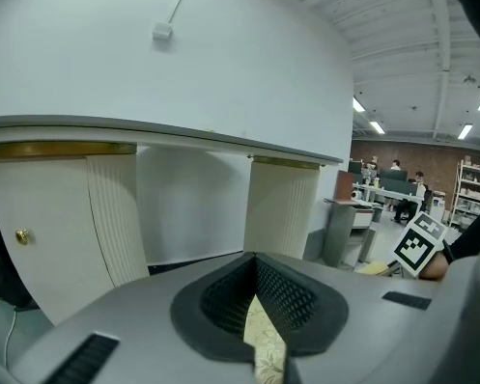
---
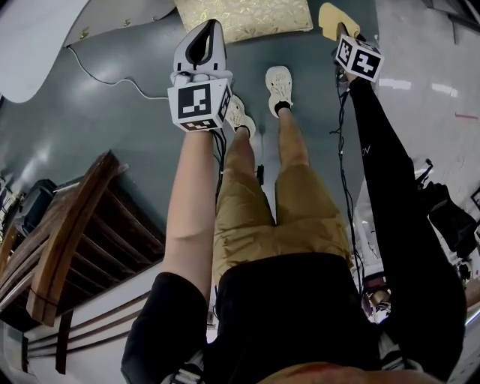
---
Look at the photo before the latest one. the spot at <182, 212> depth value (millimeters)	753
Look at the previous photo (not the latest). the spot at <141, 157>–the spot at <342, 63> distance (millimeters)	2033
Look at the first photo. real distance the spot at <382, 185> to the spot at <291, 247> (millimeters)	3185
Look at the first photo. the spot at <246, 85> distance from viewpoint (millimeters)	707
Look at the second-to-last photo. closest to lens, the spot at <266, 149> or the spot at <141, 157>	spot at <266, 149>
